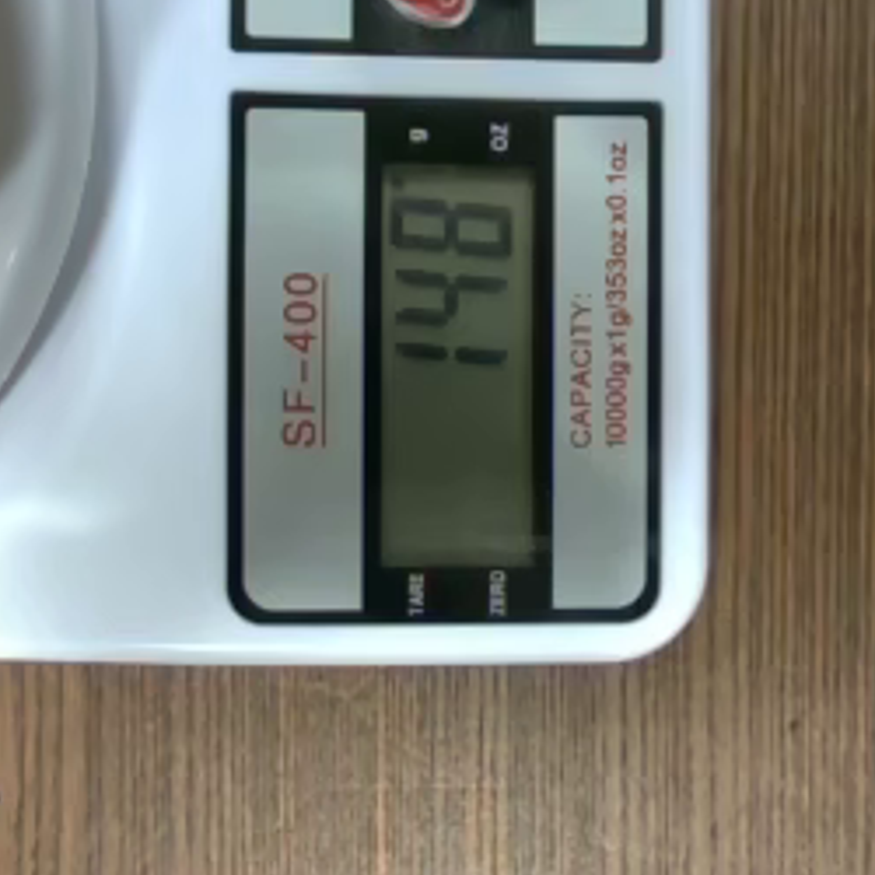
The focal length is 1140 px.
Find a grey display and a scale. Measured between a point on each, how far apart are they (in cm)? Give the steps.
Grey display: pixel (453, 208), depth ≈ 14.7 cm
Scale: pixel (250, 397), depth ≈ 14.5 cm
Offset across the image ≈ 3.6 cm
Depth offset = 14.7 - 14.5 = 0.2 cm
Distance = √(offset across the image² + depth offset²) = √(3.6² + 0.2²) = 3.6 cm
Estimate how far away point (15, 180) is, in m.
0.135
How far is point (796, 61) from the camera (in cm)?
16.5
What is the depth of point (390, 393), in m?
0.147
